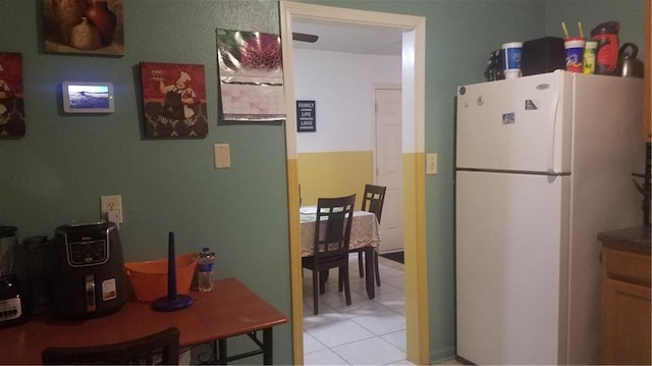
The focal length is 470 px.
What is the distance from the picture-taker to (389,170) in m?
5.60

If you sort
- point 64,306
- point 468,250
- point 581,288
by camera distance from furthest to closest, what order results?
point 468,250
point 581,288
point 64,306

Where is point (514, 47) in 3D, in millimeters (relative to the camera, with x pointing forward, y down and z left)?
(2434, -706, -985)

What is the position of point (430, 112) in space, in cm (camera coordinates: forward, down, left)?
(262, -40, -59)

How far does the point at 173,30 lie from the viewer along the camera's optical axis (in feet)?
6.65

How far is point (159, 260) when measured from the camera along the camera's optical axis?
204 cm

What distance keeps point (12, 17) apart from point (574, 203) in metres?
2.45

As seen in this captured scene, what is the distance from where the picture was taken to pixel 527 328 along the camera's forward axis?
2.30m

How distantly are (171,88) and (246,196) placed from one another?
59cm

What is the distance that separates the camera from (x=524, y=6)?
2846mm

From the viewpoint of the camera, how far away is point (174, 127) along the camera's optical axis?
203 cm

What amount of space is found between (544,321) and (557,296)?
0.16m

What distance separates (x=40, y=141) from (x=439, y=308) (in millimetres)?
2201

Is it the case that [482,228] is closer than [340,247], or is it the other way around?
[482,228]

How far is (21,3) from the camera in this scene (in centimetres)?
178

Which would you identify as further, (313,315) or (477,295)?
(313,315)

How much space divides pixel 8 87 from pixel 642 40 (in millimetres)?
2978

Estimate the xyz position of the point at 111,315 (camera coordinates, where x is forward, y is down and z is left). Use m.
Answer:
(1.71, 0.48, 0.78)

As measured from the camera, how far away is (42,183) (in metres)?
1.84

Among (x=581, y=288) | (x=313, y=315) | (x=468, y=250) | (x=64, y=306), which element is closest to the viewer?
(x=64, y=306)

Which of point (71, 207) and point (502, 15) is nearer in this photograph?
point (71, 207)

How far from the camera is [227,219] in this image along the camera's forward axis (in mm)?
2184

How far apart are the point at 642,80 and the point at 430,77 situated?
1029mm
